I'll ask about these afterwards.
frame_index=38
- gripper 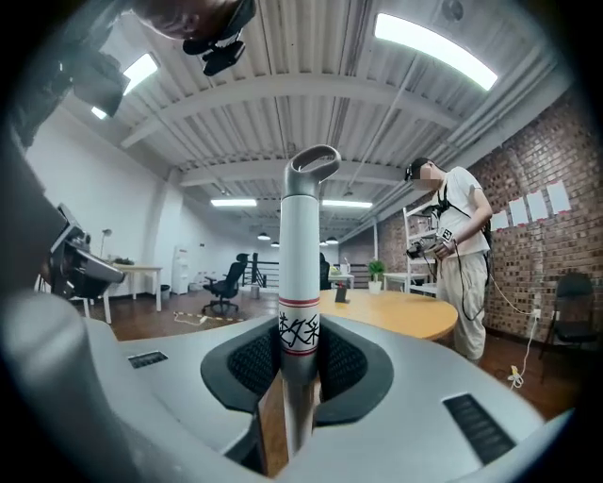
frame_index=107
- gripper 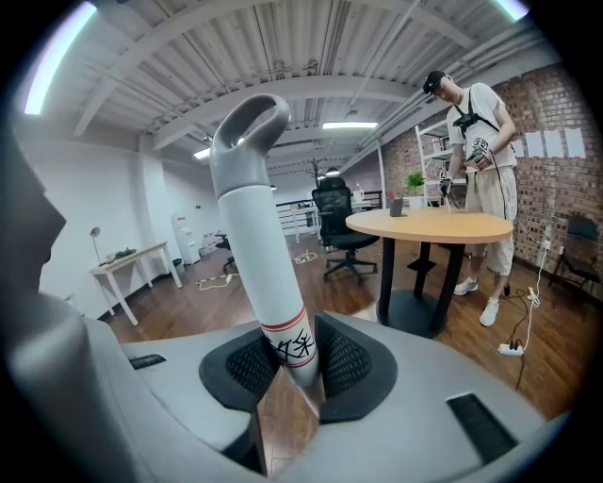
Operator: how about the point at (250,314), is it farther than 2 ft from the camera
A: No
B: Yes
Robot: B
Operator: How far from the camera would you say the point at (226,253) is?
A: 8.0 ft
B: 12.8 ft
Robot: B
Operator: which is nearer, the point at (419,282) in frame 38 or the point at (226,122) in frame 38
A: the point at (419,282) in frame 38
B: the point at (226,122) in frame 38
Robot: B
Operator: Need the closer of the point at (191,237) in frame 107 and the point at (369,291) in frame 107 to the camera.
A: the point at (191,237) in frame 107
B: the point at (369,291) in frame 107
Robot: B
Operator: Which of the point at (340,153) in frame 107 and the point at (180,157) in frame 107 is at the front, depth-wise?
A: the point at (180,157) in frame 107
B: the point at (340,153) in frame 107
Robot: A
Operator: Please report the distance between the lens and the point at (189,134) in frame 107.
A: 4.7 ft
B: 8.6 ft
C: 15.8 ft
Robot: B
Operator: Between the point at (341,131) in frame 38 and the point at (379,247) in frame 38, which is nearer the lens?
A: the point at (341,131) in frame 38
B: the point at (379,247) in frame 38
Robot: A
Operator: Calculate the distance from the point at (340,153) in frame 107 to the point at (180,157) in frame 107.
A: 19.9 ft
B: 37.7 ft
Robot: A
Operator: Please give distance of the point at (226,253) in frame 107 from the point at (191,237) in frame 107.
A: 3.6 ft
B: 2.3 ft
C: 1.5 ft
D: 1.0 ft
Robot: A
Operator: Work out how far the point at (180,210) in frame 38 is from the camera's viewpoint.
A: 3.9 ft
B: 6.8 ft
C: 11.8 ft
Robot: C
